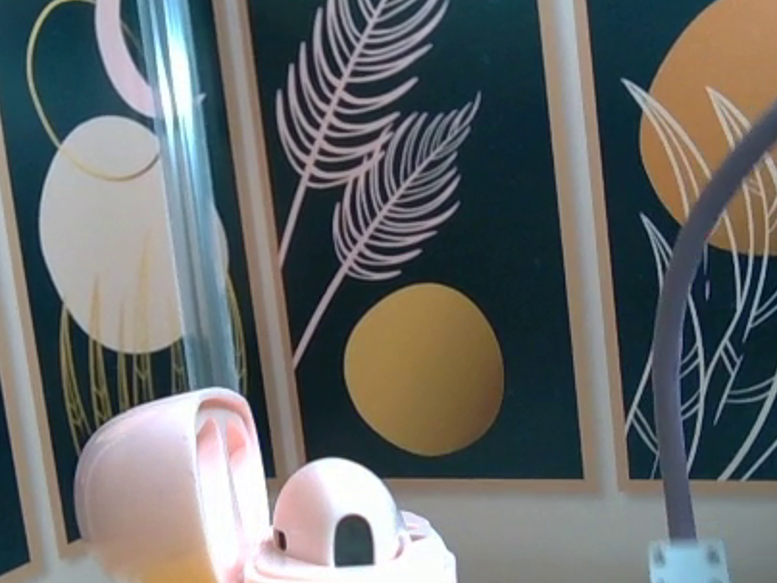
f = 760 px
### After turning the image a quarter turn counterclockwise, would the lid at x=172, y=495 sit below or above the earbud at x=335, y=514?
Below

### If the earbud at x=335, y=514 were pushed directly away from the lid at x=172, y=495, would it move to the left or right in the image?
Right

